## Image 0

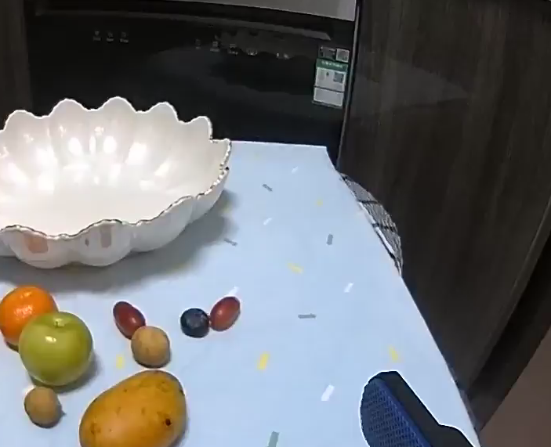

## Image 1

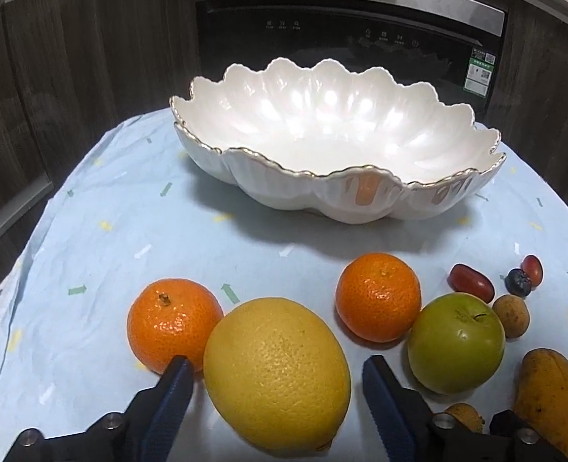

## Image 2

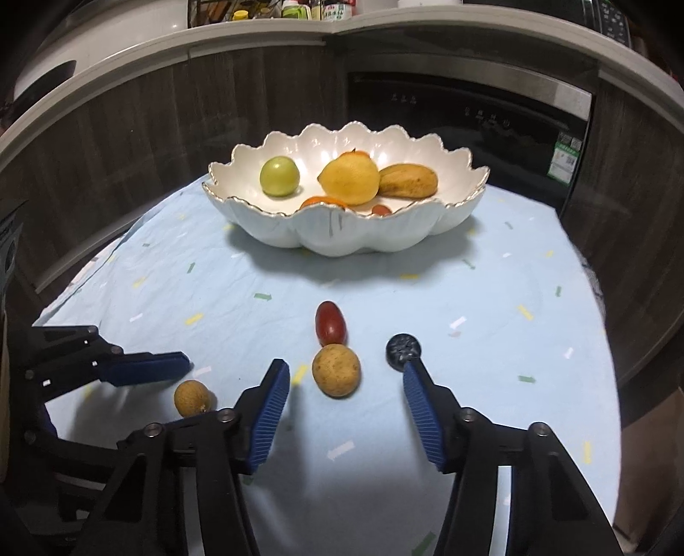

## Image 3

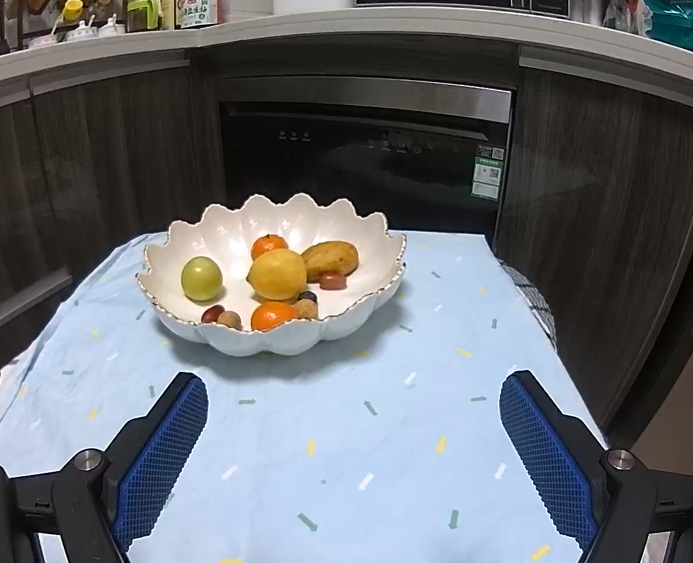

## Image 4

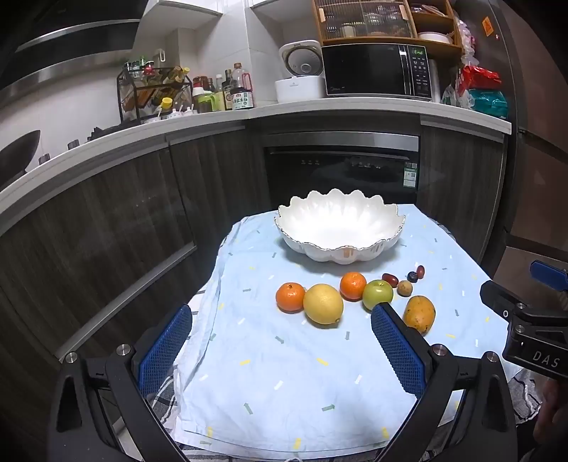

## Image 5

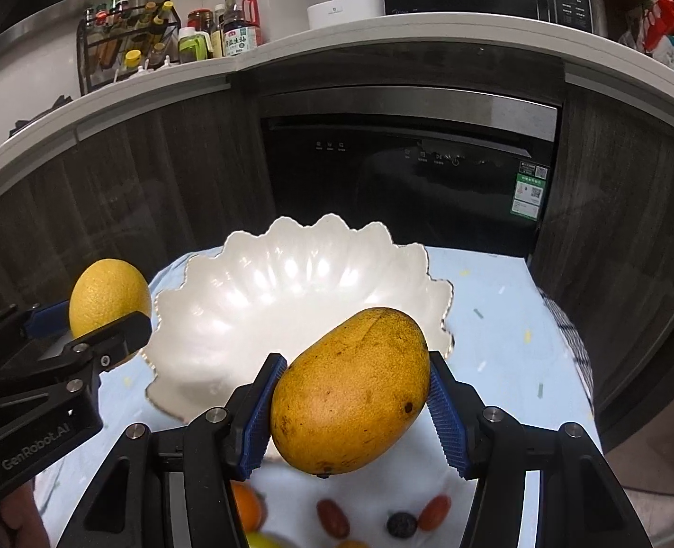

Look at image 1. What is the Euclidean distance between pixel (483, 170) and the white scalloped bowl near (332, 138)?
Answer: It comes to 6.5 inches.
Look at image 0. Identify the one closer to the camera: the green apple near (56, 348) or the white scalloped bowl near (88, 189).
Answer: the green apple
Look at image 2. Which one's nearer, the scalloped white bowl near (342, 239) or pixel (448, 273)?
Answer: The scalloped white bowl near (342, 239) sits closer.
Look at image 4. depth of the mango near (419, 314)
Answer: Approximately 9.4 inches.
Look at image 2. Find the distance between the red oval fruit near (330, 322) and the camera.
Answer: About 6.1 inches from the camera.
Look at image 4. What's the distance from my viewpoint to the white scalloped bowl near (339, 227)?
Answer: It's about 20.9 inches away.
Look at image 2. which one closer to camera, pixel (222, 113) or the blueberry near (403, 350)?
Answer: The blueberry near (403, 350) is the nearer one.
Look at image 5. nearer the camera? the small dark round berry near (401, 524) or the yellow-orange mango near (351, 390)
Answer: Closer: the yellow-orange mango
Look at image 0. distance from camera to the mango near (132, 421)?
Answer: It's about 9.0 inches away.
